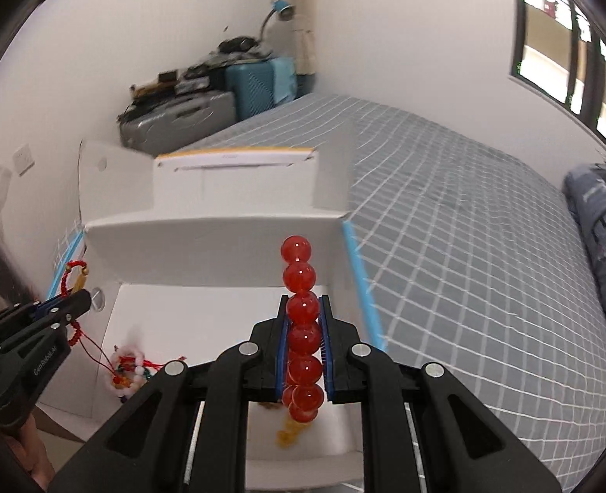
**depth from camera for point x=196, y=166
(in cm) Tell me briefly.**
Seen from the camera, point x=196, y=166 lies at a depth of 42.5 cm.

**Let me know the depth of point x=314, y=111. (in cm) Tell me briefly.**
Seen from the camera, point x=314, y=111 lies at a depth of 91.1 cm.

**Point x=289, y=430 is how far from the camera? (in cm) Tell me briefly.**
The camera sees point x=289, y=430 at a depth of 19.4 cm.

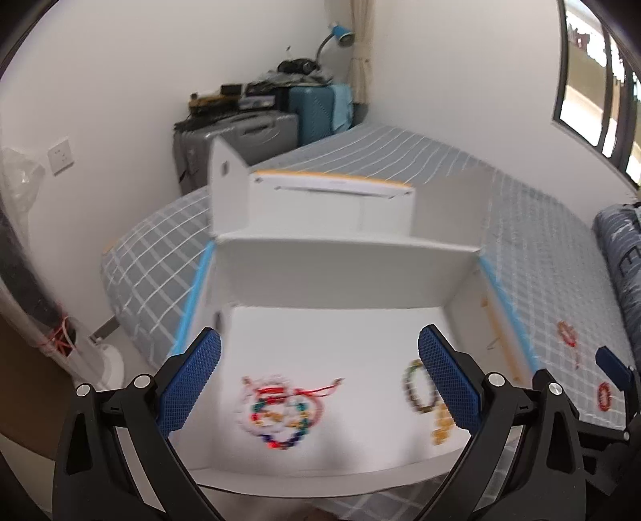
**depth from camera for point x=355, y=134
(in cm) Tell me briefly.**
Seen from the camera, point x=355, y=134 lies at a depth of 101.6 cm.

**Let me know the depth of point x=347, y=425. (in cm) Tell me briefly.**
Seen from the camera, point x=347, y=425 lies at a depth of 22.7 cm.

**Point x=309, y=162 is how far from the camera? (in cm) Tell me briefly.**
The camera sees point x=309, y=162 at a depth of 76.7 cm.

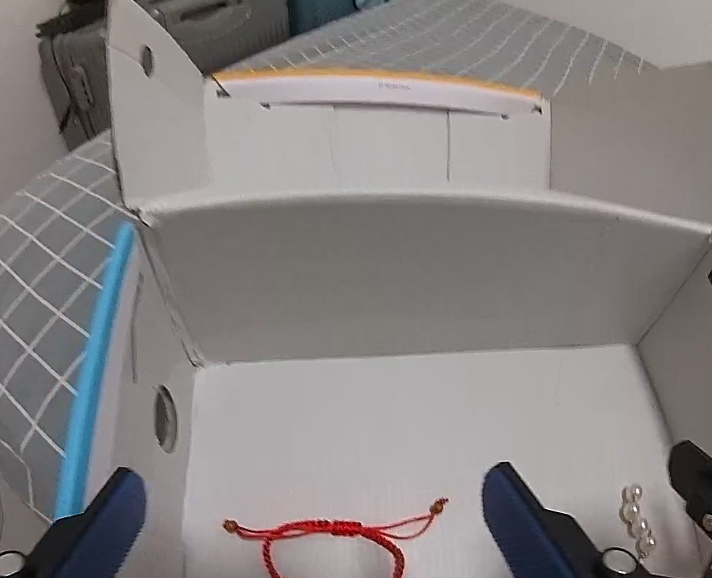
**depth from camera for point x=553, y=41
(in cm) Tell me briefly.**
Seen from the camera, point x=553, y=41 lies at a depth of 85.2 cm.

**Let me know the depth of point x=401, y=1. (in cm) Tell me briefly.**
Seen from the camera, point x=401, y=1 lies at a depth of 94.3 cm.

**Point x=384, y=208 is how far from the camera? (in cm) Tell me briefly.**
The camera sees point x=384, y=208 at a depth of 19.3 cm.

